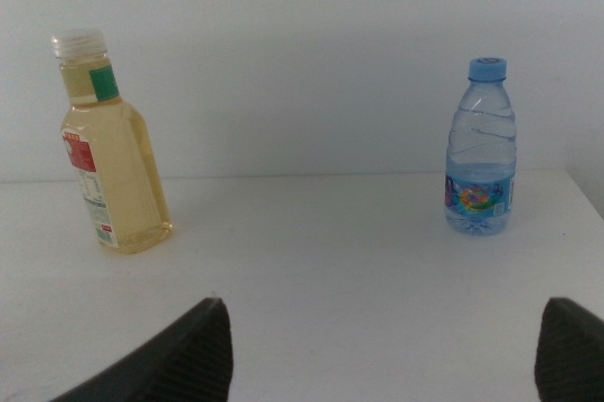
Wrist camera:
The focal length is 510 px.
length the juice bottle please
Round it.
21 cm
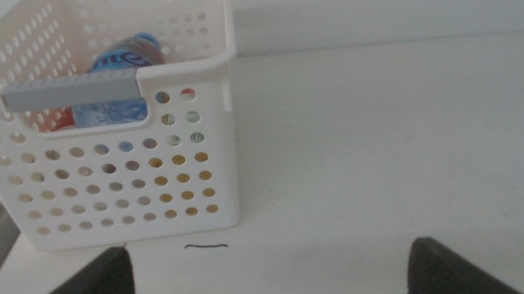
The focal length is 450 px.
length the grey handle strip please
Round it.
8 cm
